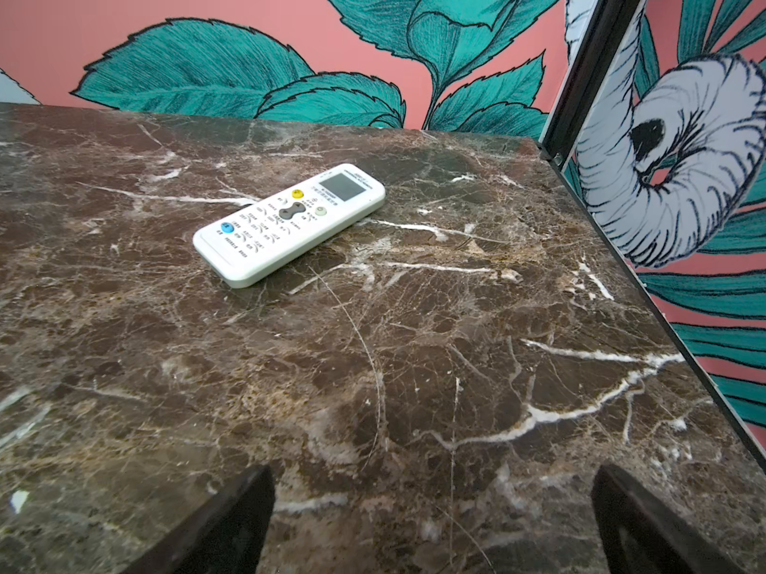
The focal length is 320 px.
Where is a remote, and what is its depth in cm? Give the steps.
Pixel: (253, 240)
Edges: (209, 264), (381, 184)
Apparent size = sqrt((381 - 209)^2 + (264 - 184)^2) = 190 px
Physical size ≈ 13.1 cm
Distance from the camera = focal length * physical size / apparent size = 320 * 13.1 / 190 = 22.1 cm
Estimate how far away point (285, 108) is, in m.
0.373
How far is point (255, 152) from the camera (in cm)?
30.0
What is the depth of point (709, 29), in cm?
27.1
